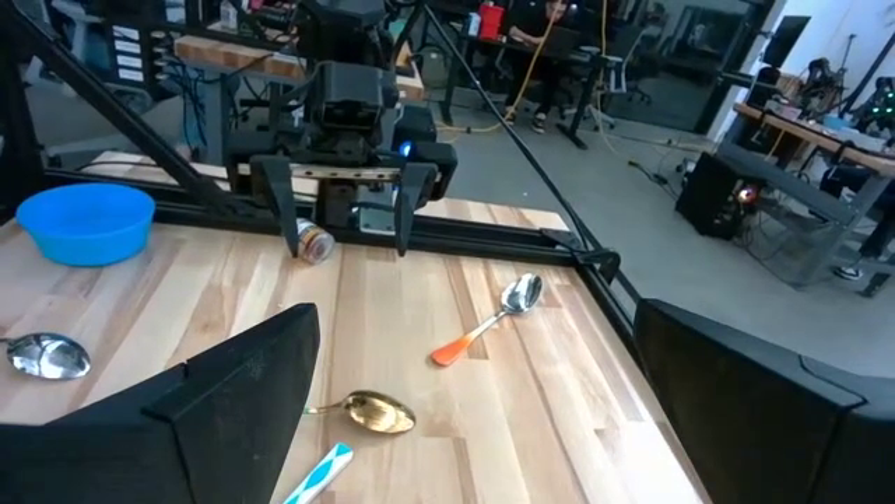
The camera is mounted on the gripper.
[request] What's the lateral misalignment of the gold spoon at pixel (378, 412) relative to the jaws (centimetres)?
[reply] 6.9 cm left
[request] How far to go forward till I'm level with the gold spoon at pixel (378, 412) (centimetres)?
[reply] 22.2 cm
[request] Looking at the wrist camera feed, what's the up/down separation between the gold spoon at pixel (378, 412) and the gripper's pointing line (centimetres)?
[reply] 21.2 cm down
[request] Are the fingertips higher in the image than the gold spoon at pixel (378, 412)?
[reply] yes
